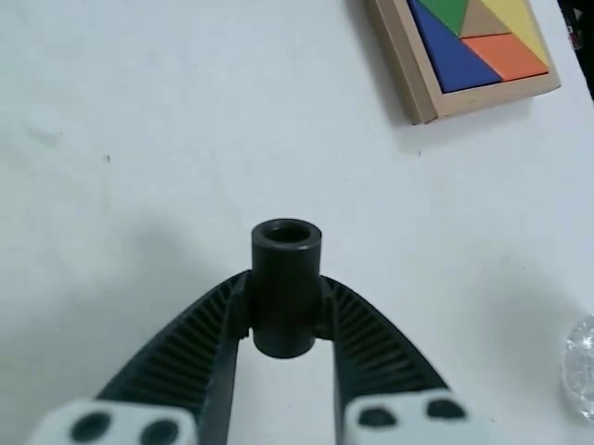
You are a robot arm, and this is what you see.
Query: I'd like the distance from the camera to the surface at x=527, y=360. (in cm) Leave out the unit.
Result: 21.8
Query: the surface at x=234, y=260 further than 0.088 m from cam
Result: Yes.
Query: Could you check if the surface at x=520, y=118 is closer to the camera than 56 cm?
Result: Yes.
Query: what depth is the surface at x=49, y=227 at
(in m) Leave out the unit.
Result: 0.125
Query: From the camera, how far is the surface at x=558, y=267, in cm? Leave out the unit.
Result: 24.7
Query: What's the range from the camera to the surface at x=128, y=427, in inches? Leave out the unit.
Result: 2.8
